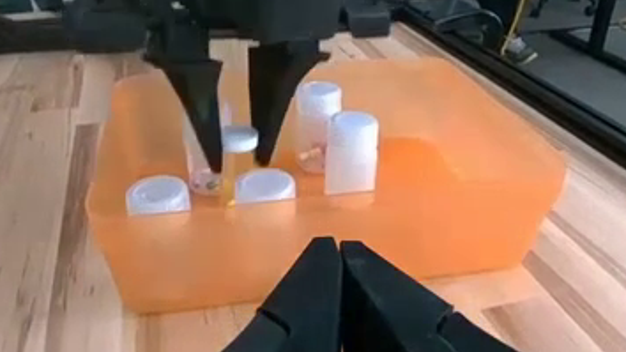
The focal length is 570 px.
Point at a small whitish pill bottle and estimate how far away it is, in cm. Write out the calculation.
Location: (354, 126)
Opposite edges: (328, 153), (377, 153)
Size in pixels = 377 - 328 = 49 px
Real size ≈ 3.2 cm
Distance from the camera = focal length * real size / size in pixels = 570 * 3.2 / 49 = 37.2 cm
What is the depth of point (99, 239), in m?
0.27
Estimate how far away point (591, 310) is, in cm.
30.5
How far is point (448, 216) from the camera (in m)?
0.30
